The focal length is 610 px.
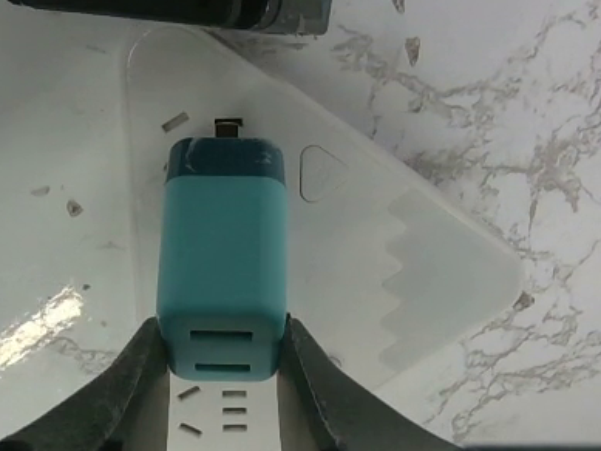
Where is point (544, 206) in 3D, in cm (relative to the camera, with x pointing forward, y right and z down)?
(24.5, 9.4, -0.7)

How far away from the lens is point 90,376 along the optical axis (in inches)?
8.10

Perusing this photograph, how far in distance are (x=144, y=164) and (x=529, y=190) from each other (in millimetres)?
145

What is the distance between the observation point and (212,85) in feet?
0.64

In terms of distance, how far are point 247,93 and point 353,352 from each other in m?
0.11

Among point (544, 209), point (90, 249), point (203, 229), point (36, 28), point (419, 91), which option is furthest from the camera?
point (544, 209)

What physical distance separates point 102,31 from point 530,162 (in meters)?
0.16

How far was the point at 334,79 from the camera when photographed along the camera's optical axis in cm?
20.4

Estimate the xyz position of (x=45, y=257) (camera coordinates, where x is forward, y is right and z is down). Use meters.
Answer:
(0.189, -0.083, 0.010)

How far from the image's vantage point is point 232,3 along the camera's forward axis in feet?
0.31

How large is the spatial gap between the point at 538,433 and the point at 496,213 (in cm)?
11.1

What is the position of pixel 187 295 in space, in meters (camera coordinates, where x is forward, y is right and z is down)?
(0.130, -0.025, 0.015)

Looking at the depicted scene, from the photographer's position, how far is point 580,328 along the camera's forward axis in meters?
0.27

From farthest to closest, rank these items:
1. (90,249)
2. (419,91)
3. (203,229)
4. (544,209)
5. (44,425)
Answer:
(544,209), (419,91), (90,249), (203,229), (44,425)

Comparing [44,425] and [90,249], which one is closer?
[44,425]

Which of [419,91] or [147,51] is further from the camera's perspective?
[419,91]

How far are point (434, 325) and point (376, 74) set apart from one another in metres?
0.10

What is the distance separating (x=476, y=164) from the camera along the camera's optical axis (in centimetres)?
23.0

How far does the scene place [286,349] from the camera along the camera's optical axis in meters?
0.12

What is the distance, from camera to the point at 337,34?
20.0 centimetres

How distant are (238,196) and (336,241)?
0.08m

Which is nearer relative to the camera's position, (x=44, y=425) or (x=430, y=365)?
(x=44, y=425)

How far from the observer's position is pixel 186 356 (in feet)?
0.44
